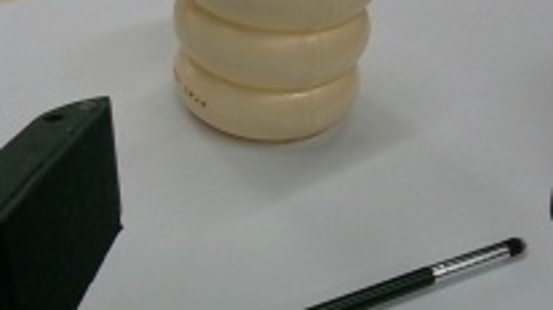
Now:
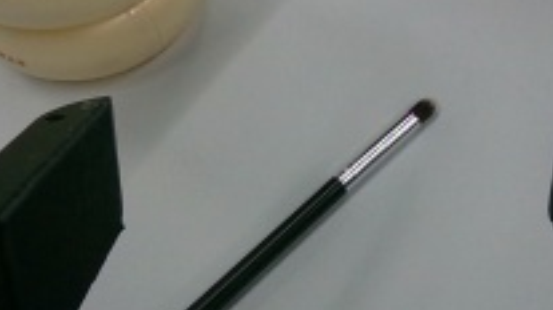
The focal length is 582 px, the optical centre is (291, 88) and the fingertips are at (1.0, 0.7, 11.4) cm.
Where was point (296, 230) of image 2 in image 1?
[384, 295]
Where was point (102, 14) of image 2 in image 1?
[280, 86]
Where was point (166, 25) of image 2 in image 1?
[319, 117]
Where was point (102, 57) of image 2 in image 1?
[263, 122]
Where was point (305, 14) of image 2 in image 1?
[428, 151]
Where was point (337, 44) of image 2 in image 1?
[449, 177]
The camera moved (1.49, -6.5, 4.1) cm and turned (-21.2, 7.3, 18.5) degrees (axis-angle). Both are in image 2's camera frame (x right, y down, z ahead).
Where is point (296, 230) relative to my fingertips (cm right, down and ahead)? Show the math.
Match in image 1: (384, 295)
Lens distortion: small
Corrected for the turn = (384, 295) rotated by (21.2, -7.3, -18.5) degrees = (330, 48)
Shift in y = 48 - 230 = -182 px
Pixels from centre = 48 - 88 = -40 px
Depth = (focal length · move down - pixels from centre · move ahead) / shift = (582 · (-6.5) - (-40) · 4.1) / (-182) = (-3783 - (-164)) / (-182) = -3619 / (-182) = 19.9 cm
Right of the camera = (x - centre x) · depth / focal length = (296 - 291) · 19.9 / 582 = 0.2 cm
Down from the camera = (y - centre y) · depth / focal length = (230 - 88) · 19.9 / 582 = 4.9 cm
Offset = (right, down, depth) - fingertips = (0.2, 4.9, 19.9) - (1.0, 0.7, 11.4) = (-0.8, 4.2, 8.5) cm
Between the fingers? no
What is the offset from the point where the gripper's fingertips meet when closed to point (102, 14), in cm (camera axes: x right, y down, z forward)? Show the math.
Match in image 1: (280, 86)
Lens distortion: small
Corrected for the turn = (280, 86) rotated by (21.2, -7.3, -18.5) degrees = (165, -121)
Shift in y = -121 - 14 = -135 px
Pixels from centre = -121 - 88 = -209 px
Depth = (focal length · move down - pixels from centre · move ahead) / shift = (582 · (-6.5) - (-209) · 4.1) / (-135) = (-3783 - (-856.9)) / (-135) = -2926.1 / (-135) = 21.7 cm
Right of the camera = (x - centre x) · depth / focal length = (102 - 291) · 21.7 / 582 = -7.0 cm
Down from the camera = (y - centre y) · depth / focal length = (14 - 88) · 21.7 / 582 = -2.8 cm
Offset = (right, down, depth) - fingertips = (-7.0, -2.8, 21.7) - (1.0, 0.7, 11.4) = (-8.0, -3.5, 10.3) cm
Between the fingers? no
